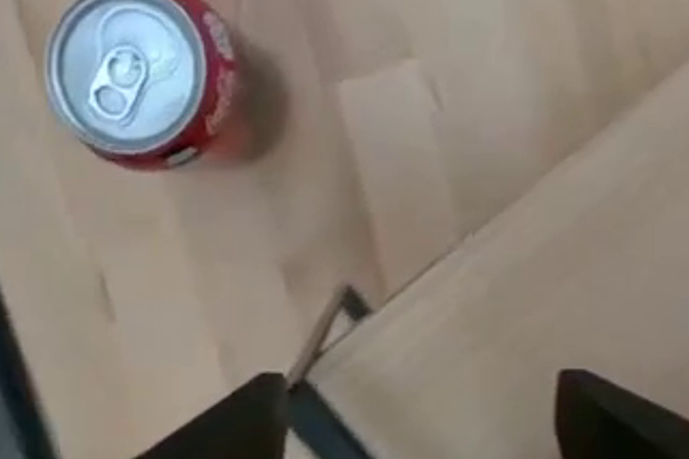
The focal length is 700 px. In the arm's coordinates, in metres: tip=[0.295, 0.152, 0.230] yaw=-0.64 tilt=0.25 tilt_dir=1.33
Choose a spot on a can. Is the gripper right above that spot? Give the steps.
Can: pixel (142, 71)
Where the gripper would land: (431, 299)
Offset right in the image ≈ -0.094 m
Offset up in the image ≈ 0.069 m
Image right, in the arm's axes = (cos(yaw), sin(yaw)) = (cos(-0.64), sin(-0.64)) = (0.802, -0.597)
Image up, in the arm's axes = (-sin(yaw), cos(yaw)) = (0.597, 0.802)
Move = offset right × image right + offset up × image up = -0.094 × (0.802, -0.597) + 0.069 × (0.597, 0.802) = (-0.034, 0.111) m
New position = tip + move = (0.295, 0.152) + (-0.034, 0.111) = (0.261, 0.263) m
Distance to move = √((-0.034)² + 0.111²) = 0.116 m
Lined up (within 0.02 m)? 0.116 ≥ 0.02, so no
